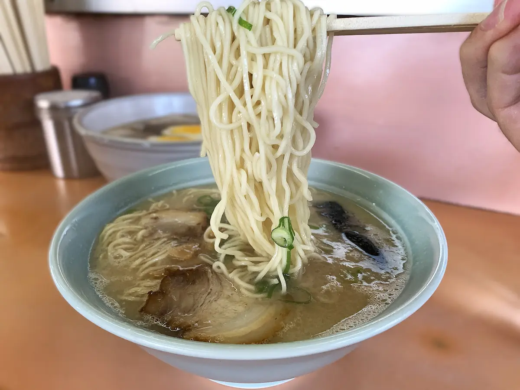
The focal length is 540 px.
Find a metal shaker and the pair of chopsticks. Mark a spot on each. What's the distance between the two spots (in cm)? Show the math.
Metal shaker: at (64, 132), depth: about 55.1 cm
Pair of chopsticks: at (401, 23), depth: about 29.4 cm
Gap in the image plane: about 27.7 cm
Depth gap = 55.1 - 29.4 = 25.7 cm
Distance = sqrt(gap in the image plane^2 + depth gap^2) = sqrt(27.7^2 + 25.7^2) = 37.8 cm
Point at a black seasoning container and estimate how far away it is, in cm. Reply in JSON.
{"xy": [92, 82], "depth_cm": 64.1}
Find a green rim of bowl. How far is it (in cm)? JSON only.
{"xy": [233, 348], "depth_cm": 25.9}
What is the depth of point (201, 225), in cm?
38.8
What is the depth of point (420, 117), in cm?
50.4
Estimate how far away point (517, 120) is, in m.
0.30
